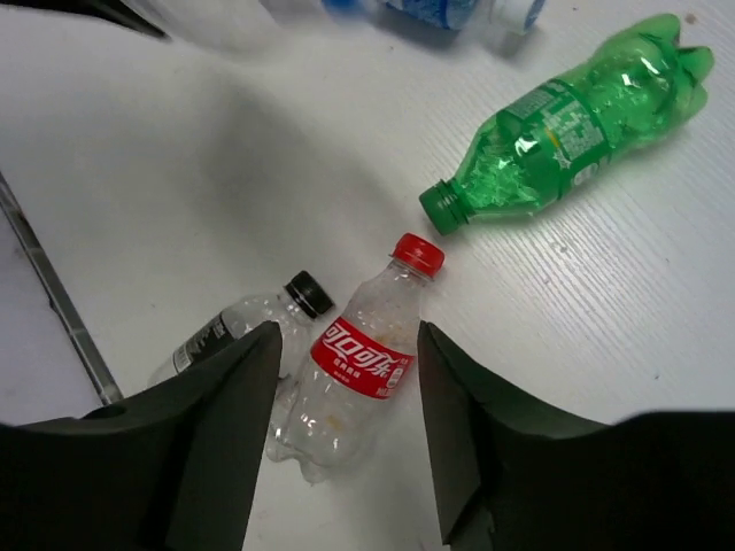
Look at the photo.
- If a banner gradually covered the image from the bottom up, which of the green bottle at (618, 102) or the white cap at (517, 16) would be hidden first?
- the green bottle
- If the photo is rotated 90 degrees clockwise, which ends up farther left: the green bottle at (618, 102) or the white cap at (517, 16)?
- the green bottle
